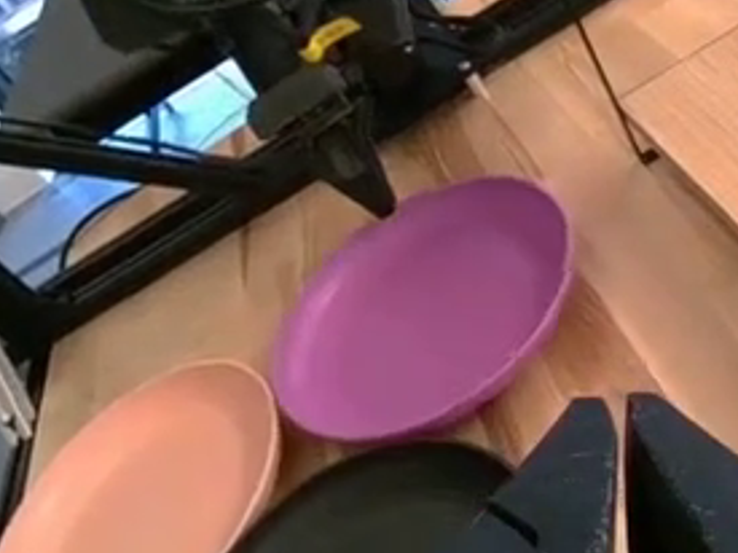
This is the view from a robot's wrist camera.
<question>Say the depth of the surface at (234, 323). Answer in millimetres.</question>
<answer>650 millimetres.</answer>
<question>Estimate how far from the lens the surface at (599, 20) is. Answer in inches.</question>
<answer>26.5 inches.</answer>
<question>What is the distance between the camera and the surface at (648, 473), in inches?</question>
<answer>3.2 inches.</answer>
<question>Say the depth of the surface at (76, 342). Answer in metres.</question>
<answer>0.764 metres.</answer>
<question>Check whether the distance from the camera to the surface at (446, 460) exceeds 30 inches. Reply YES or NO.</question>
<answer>NO.</answer>
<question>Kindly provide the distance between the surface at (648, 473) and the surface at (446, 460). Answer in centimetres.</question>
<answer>35.4 centimetres.</answer>
